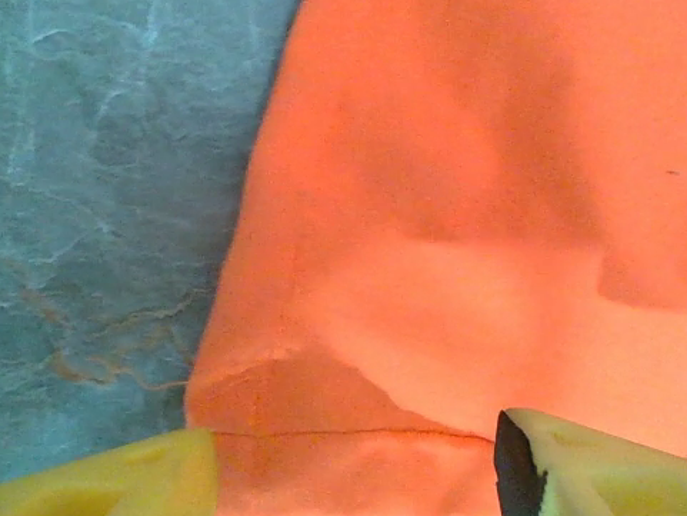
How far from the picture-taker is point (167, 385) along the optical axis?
123 millimetres

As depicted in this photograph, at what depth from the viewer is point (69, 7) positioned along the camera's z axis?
0.106 metres

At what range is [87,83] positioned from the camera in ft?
0.357

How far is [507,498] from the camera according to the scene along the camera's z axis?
0.293 feet

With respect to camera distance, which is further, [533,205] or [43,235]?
[533,205]

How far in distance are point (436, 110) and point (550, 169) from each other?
0.105 feet

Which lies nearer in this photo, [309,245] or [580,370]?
[309,245]

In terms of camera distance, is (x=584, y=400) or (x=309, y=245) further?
(x=584, y=400)

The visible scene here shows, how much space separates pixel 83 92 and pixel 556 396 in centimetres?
13.0

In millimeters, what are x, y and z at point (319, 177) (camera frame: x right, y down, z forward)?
(-5, -17, 122)

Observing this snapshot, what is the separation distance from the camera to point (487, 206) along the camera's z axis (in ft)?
0.430

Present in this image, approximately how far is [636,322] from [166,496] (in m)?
0.122

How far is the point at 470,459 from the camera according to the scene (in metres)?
0.140

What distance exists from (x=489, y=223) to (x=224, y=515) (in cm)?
8.8

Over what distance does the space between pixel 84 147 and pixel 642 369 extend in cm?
14.4

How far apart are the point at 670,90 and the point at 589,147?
0.099 ft

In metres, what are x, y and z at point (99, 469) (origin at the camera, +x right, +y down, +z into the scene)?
(-0.033, 0.028, 0.076)

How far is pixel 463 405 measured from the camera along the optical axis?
138 mm

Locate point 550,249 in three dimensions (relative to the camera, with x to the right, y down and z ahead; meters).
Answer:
(0.050, -0.002, 0.136)

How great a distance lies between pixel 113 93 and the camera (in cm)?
11.0

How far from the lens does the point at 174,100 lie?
114 millimetres
